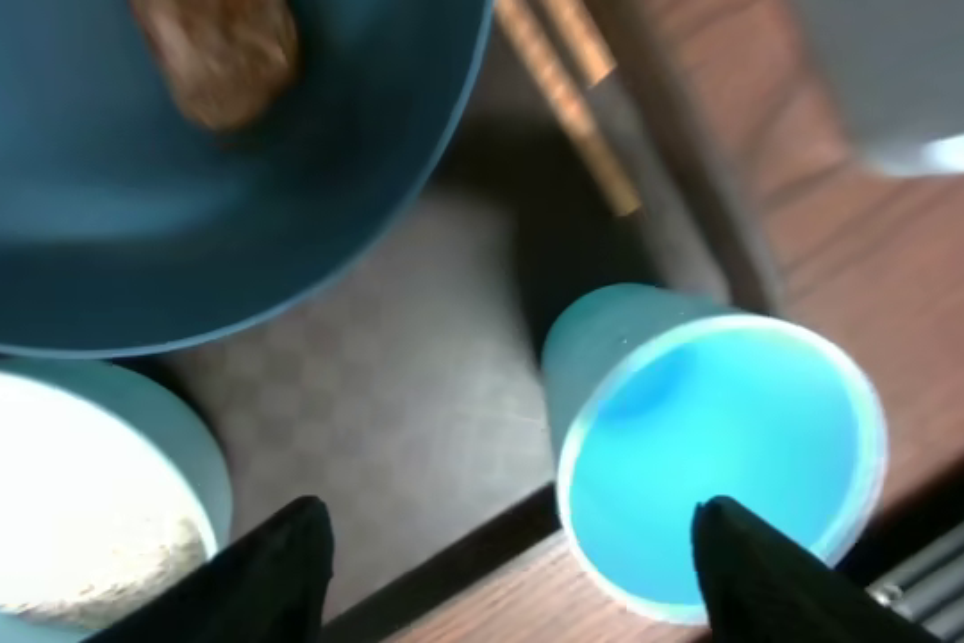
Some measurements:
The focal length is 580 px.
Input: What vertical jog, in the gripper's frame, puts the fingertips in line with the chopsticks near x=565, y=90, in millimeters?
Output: 57 mm up
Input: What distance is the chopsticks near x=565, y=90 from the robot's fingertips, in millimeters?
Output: 140 mm
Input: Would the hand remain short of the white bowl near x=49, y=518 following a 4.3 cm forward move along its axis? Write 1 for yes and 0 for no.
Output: 1
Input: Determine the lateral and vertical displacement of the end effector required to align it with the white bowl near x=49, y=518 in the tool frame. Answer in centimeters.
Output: 15.9 cm to the left, 7.4 cm down
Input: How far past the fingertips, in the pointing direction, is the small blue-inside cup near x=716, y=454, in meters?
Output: 0.078 m
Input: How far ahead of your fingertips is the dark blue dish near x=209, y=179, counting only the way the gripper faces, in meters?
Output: 0.111 m
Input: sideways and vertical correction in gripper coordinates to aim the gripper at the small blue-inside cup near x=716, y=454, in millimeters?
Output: 65 mm to the right, 48 mm down
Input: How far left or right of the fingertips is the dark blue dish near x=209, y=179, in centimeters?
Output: 9.5 cm to the left
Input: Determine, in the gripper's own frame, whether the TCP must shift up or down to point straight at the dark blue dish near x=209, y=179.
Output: up
